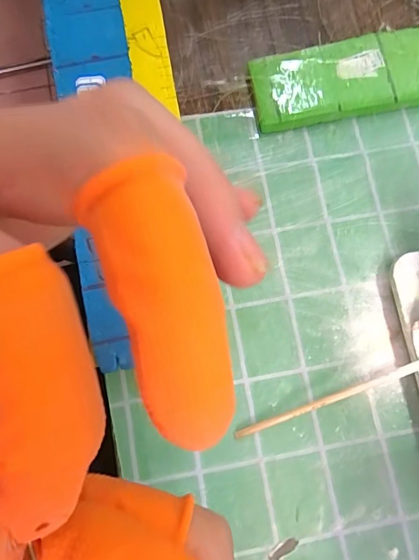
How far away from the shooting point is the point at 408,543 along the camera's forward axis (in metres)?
0.237

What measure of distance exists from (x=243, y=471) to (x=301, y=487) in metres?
0.037

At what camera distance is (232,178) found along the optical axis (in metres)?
0.277

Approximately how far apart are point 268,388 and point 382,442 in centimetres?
7.8

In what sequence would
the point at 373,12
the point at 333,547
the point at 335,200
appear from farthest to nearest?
the point at 373,12, the point at 335,200, the point at 333,547

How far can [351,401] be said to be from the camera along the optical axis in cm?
25.3

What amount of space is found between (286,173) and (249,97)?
2.58 inches

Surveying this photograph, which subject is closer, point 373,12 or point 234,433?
point 234,433

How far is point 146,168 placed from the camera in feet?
0.210

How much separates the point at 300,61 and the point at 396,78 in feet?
0.234

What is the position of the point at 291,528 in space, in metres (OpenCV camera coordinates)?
(0.050, 0.148, 0.241)

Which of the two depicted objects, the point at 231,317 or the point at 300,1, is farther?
the point at 300,1

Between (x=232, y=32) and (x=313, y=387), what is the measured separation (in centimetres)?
27.2

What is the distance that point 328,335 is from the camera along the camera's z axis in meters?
0.260

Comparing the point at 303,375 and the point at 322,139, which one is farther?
the point at 322,139

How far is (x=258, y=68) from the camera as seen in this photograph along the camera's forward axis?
11.03 inches

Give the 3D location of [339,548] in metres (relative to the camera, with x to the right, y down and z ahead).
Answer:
(0.078, 0.159, 0.238)

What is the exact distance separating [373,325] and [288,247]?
0.076 metres

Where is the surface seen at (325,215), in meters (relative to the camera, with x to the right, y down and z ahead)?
(0.083, -0.046, 0.275)

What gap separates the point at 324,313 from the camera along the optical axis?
26.2 centimetres

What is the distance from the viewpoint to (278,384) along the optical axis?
256 millimetres

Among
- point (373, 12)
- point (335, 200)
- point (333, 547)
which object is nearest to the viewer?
point (333, 547)

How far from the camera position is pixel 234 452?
0.819ft
